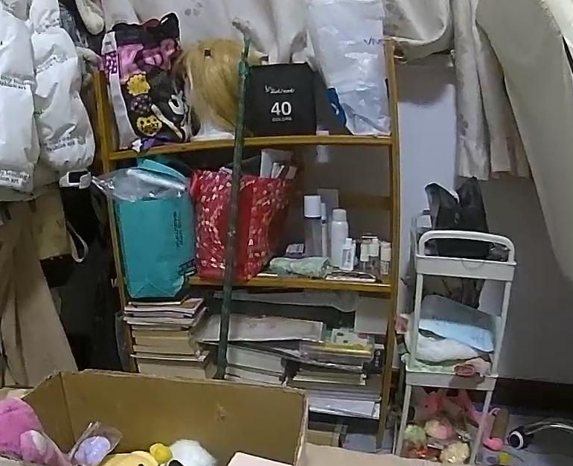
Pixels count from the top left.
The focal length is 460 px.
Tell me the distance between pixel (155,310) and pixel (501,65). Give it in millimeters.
~1047 mm

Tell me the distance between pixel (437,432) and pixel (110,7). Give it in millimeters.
~1432 mm

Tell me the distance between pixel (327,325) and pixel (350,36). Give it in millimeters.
~691 mm

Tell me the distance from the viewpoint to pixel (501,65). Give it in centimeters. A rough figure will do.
~97 cm

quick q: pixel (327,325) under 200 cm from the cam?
yes

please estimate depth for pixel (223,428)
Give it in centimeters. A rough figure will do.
~38 cm

